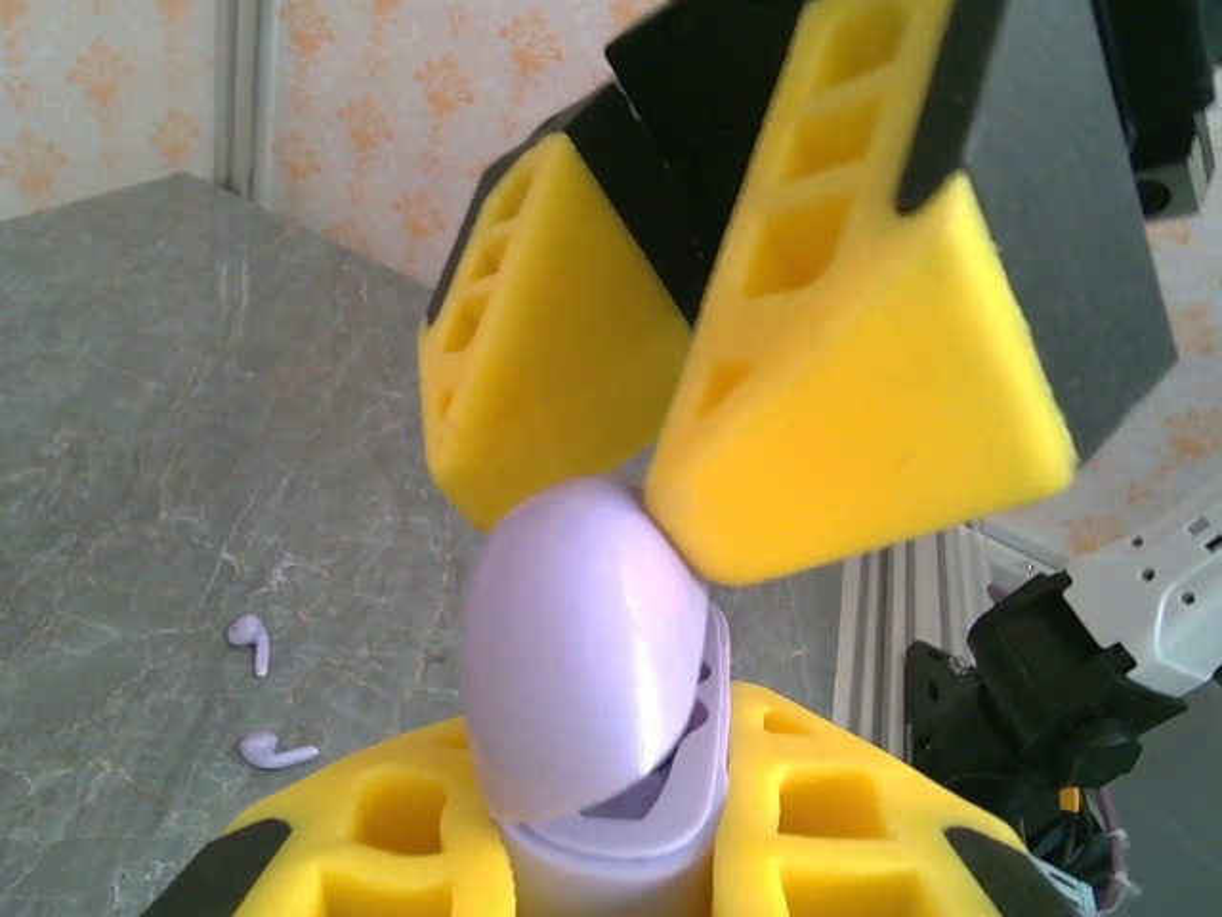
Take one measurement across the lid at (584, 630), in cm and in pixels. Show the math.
Actual span ≈ 2.9 cm
Edge pixels: (584, 478), (584, 807)
Span in the image = 807 - 478 = 329 px
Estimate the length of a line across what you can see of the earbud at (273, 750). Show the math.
Actual span ≈ 3.3 cm
Edge pixels: (239, 750), (317, 750)
Span in the image = 317 - 239 = 78 px
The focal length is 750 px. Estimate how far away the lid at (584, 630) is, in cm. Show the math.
Distance from the camera = focal length × actual span / span in the image = 750 × 2.9 / 329 = 6.6 cm
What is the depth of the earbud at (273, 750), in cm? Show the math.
Distance from the camera = focal length × actual span / span in the image = 750 × 3.3 / 78 = 31.7 cm
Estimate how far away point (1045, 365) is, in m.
0.066
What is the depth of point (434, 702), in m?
0.388
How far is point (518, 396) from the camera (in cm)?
11.3
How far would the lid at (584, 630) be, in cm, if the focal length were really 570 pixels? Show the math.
Distance from the camera = focal length × actual span / span in the image = 570 × 2.9 / 329 = 5.0 cm
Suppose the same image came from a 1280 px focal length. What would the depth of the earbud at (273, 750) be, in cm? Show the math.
Distance from the camera = focal length × actual span / span in the image = 1280 × 3.3 / 78 = 54.2 cm
